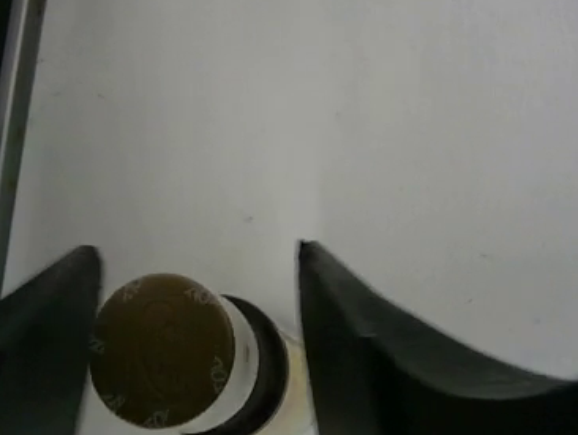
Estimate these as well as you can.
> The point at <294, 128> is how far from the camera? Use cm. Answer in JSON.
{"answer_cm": 28.5}
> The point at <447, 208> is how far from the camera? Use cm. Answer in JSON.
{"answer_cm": 26.6}
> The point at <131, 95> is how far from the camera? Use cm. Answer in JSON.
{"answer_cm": 30.1}
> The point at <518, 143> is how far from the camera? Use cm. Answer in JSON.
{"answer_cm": 27.1}
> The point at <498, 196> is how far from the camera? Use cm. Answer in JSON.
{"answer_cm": 26.5}
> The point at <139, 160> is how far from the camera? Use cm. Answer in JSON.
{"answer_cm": 28.9}
